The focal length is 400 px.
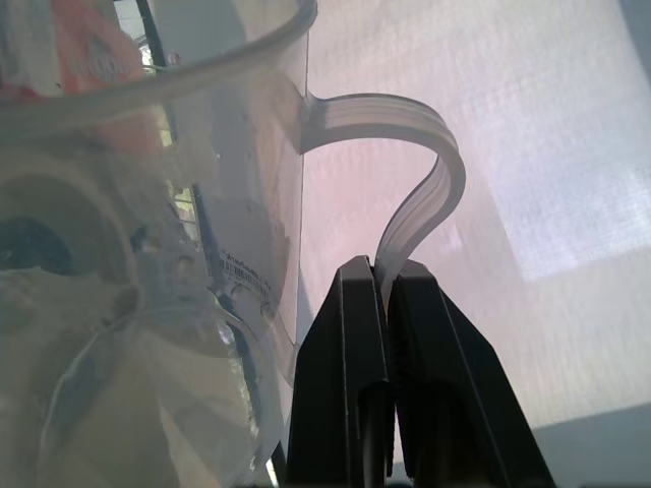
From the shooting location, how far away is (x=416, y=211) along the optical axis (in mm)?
83

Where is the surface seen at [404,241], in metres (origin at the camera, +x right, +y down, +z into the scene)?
(0.017, 0.000, 0.083)

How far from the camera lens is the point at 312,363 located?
66 mm

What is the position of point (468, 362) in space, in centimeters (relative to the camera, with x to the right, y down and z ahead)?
(2.4, 2.0, 6.5)

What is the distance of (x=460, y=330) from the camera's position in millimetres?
71

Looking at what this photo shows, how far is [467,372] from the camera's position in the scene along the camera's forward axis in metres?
0.063

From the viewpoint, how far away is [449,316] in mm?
73

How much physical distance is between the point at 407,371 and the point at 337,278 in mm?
23

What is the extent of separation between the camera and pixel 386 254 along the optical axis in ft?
0.272

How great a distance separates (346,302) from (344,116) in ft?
0.115

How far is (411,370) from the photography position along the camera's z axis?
6.6 cm

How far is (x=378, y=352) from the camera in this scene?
65 mm

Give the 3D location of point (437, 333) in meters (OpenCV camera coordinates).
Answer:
(0.020, 0.016, 0.069)

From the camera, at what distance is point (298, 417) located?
6.0 centimetres
